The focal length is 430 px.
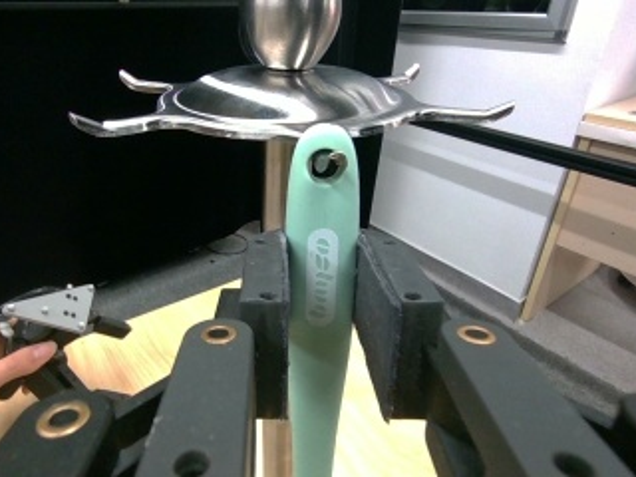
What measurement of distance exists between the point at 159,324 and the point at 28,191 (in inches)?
38.08

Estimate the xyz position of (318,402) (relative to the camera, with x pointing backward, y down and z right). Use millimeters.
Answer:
(-127, 48, 0)

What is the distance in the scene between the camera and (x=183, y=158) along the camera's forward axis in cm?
159.1

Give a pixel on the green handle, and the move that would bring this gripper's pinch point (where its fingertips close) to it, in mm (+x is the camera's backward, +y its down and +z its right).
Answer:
[320,229], offset (16, -8, 1)

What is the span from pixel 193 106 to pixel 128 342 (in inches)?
21.39

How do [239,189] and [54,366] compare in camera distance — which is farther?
[239,189]

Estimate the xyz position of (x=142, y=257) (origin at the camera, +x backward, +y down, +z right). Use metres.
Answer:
(-1.644, 0.074, -0.689)

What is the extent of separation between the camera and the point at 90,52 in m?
1.215

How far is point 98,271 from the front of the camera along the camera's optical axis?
5.063 feet

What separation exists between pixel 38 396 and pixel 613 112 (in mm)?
1484

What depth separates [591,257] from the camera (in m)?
1.388

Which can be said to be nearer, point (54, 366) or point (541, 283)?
point (54, 366)

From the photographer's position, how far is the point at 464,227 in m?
1.669

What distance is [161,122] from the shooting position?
0.116m

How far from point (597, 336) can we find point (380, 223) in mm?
892

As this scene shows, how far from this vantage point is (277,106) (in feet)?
0.397

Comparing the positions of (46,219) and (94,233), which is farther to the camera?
(94,233)

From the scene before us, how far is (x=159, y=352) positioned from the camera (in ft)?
1.866
